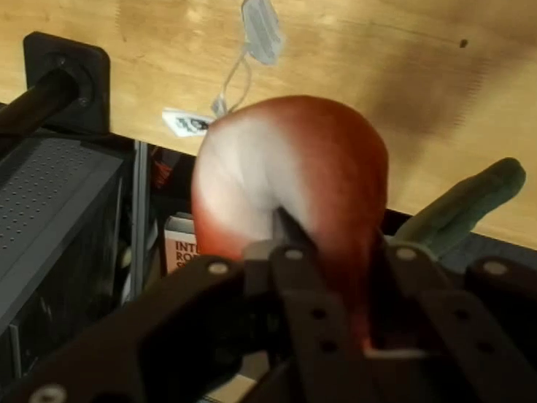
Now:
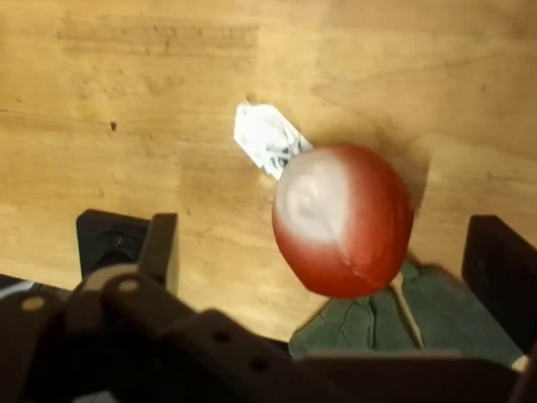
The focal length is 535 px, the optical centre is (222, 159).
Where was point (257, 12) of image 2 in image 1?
out of view
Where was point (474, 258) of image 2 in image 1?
on the gripper
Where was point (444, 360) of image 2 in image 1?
on the gripper
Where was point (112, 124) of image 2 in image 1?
out of view
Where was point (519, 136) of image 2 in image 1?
out of view
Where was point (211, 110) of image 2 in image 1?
out of view
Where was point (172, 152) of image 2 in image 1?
out of view
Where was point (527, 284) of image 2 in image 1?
on the gripper
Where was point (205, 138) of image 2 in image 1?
out of view
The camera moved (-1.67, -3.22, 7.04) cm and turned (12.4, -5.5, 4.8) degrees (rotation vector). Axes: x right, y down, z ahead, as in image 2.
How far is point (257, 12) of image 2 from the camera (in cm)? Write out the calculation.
Same point in image 1: out of view, so can't triangulate
Depth by eye ≈ 30.5 cm
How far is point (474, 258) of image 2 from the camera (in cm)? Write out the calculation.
Same point in image 1: it moves with the camera, so can't triangulate
Depth by eye ≈ 15.4 cm
